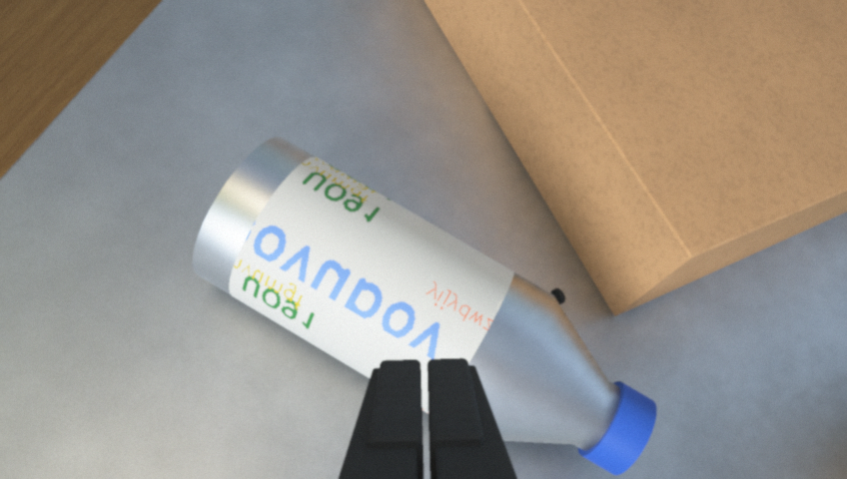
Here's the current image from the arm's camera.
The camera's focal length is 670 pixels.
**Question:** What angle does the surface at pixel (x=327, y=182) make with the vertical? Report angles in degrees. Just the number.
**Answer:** 67

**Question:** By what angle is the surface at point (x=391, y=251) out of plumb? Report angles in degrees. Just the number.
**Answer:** 89

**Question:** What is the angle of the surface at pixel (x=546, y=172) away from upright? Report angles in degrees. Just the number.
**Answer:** 0

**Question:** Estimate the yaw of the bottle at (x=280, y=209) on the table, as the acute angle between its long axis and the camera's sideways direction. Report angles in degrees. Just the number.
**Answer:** 28

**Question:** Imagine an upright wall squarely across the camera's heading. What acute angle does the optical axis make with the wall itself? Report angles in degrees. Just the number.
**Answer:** 30

